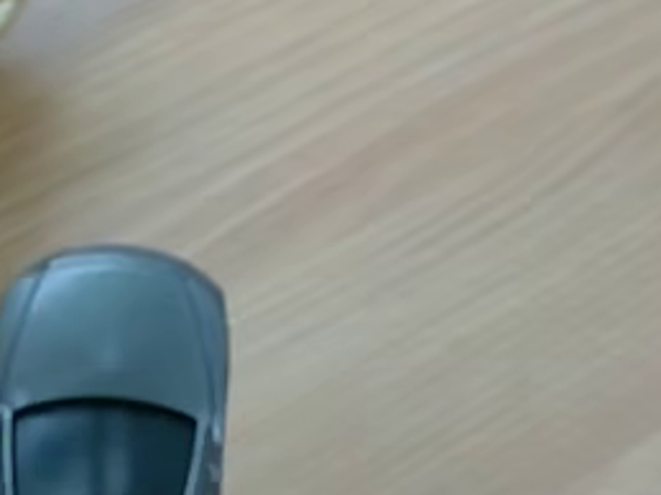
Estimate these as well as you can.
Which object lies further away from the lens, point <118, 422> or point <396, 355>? point <396, 355>
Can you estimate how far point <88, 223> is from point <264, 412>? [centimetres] 7.3
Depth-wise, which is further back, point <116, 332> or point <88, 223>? point <88, 223>
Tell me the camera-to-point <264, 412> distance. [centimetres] 26.0
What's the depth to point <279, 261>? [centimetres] 27.8
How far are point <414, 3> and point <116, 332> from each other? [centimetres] 23.8
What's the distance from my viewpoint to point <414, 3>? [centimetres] 32.0
